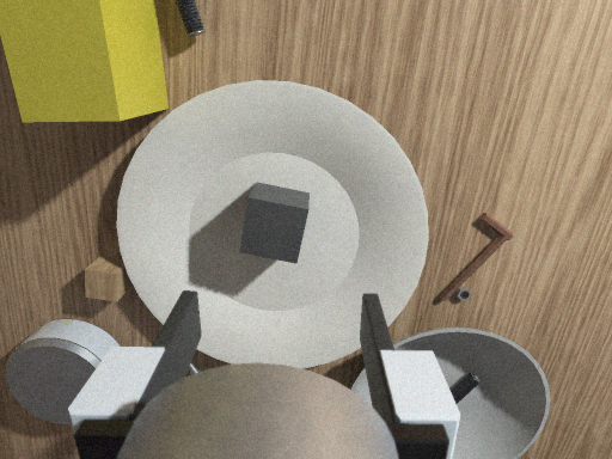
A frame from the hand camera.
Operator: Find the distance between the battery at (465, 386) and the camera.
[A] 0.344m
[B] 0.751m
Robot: [A] 0.344m
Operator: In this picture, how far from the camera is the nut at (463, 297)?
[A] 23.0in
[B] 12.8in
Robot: [B] 12.8in
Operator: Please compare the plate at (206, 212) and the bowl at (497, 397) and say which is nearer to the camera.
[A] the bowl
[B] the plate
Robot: [B] the plate
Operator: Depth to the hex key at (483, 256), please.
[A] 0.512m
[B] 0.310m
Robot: [B] 0.310m
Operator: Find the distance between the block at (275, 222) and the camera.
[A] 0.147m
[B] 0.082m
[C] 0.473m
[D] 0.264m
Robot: [D] 0.264m
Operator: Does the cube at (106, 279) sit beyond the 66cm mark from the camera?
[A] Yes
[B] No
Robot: [B] No
